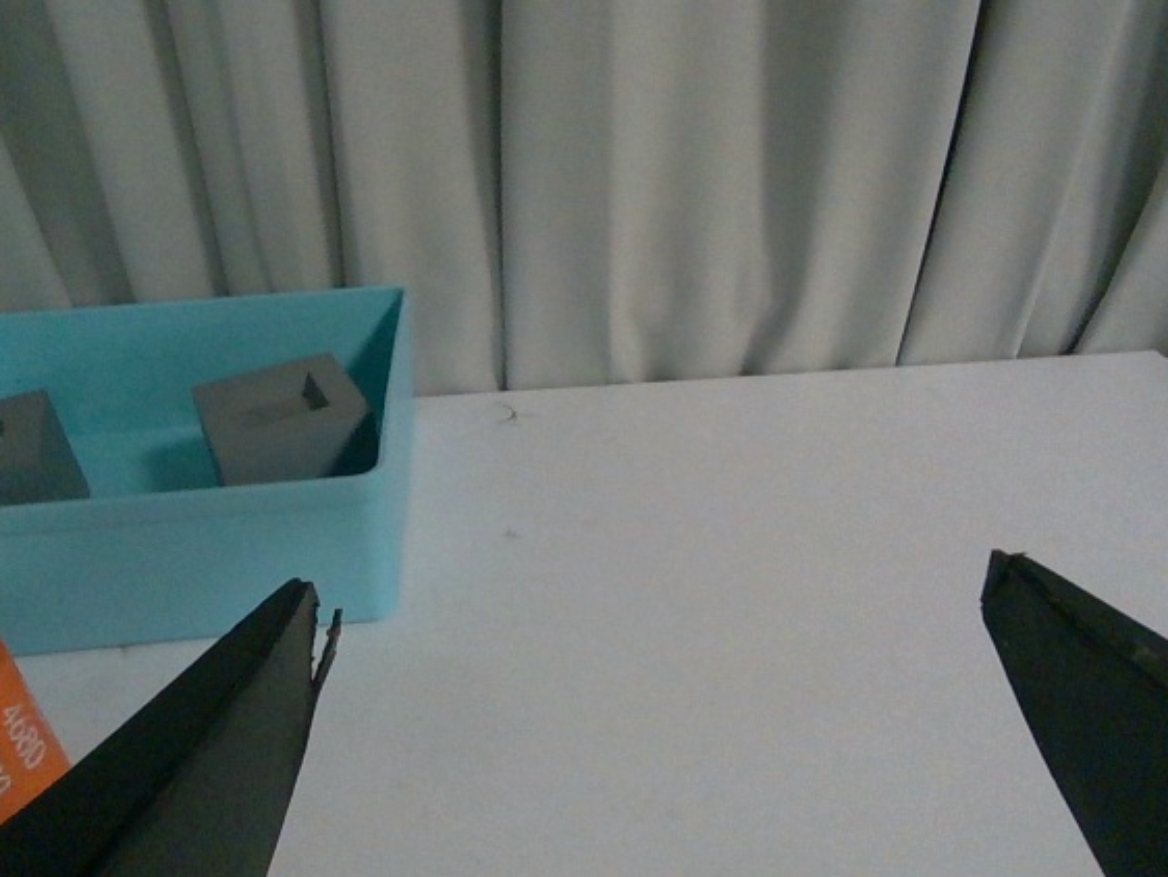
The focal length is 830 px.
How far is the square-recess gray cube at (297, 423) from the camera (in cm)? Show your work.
True size ≈ 8.9 cm
Edge pixels: (210, 446), (369, 405)
Size in pixels = √((369 - 210)² + (446 - 405)²) = 164 px
Distance from the camera = focal length · true size / size in pixels = 830 · 8.9 / 164 = 45.0 cm
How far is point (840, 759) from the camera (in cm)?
37.3
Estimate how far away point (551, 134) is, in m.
0.539
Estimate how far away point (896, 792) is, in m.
0.357
